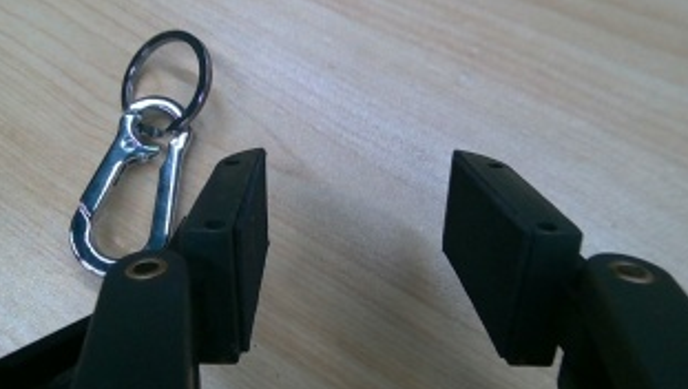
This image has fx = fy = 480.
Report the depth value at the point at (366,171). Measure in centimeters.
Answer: Maybe 12.8 centimeters.
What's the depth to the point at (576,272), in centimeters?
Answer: Close to 7.5 centimeters.
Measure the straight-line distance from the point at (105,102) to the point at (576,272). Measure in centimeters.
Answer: I'd say 12.3 centimeters.
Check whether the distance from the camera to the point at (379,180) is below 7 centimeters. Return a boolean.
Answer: false
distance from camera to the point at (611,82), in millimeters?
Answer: Somewhere near 138 millimeters.
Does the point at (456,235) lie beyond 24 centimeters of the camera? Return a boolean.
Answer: false
